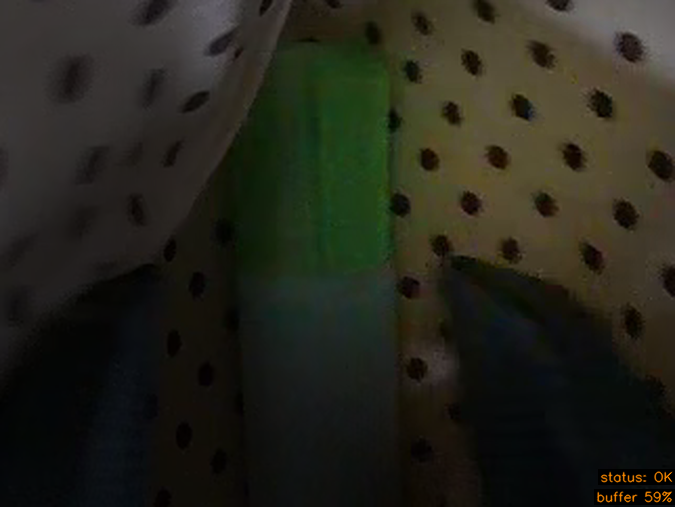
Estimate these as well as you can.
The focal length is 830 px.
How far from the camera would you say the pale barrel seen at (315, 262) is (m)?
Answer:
0.126
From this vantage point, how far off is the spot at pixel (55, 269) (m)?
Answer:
0.082
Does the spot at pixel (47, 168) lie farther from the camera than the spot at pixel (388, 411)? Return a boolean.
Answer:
false
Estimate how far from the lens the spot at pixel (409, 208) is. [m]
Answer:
0.135
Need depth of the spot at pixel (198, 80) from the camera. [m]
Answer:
0.094
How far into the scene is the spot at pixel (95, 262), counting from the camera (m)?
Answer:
0.090
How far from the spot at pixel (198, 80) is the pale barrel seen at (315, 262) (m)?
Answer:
0.040
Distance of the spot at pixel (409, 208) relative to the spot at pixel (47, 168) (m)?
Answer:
0.071
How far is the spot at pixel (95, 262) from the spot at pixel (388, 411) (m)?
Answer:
0.063
